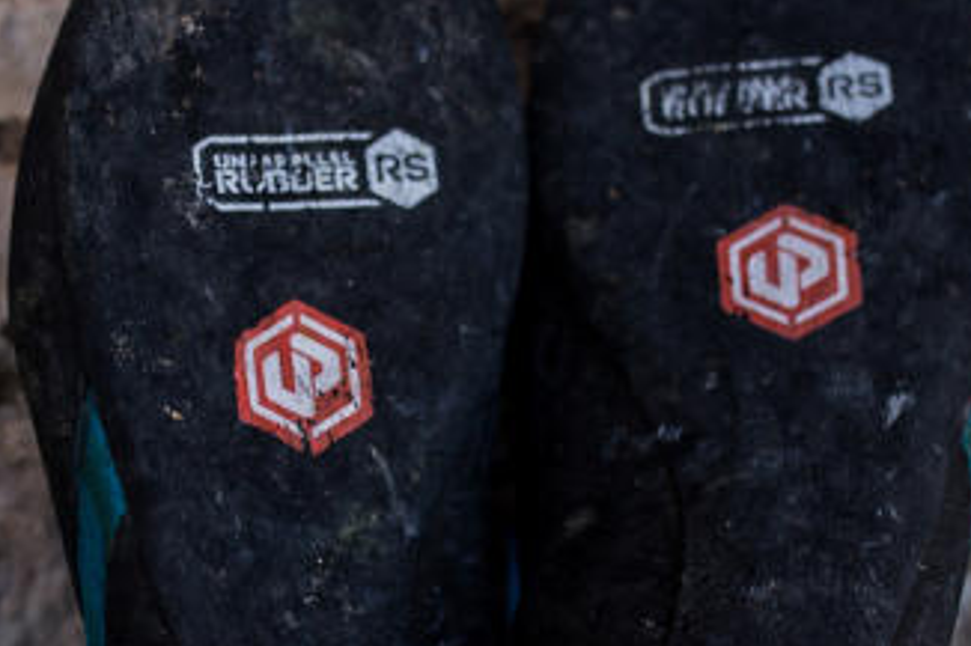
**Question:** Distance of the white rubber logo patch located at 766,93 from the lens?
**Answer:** The white rubber logo patch located at 766,93 sits about 508 mm away.

